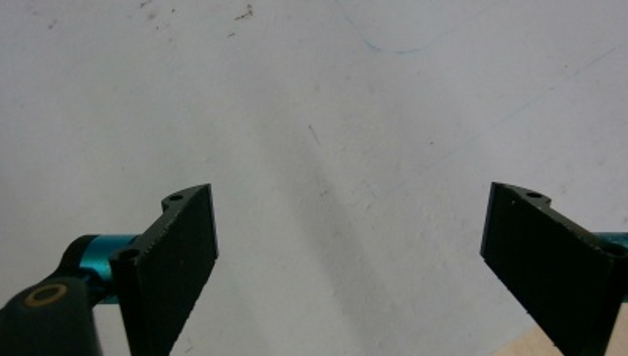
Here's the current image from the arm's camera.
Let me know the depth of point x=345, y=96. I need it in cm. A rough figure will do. Seen from the camera, point x=345, y=96 lies at a depth of 23 centimetres.
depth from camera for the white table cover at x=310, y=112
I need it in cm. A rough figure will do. Measured from the camera, the white table cover at x=310, y=112 is 23 centimetres away.
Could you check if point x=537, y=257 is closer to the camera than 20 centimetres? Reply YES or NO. YES
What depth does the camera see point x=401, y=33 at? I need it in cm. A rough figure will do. The distance between the camera and point x=401, y=33 comes out to 24 centimetres.
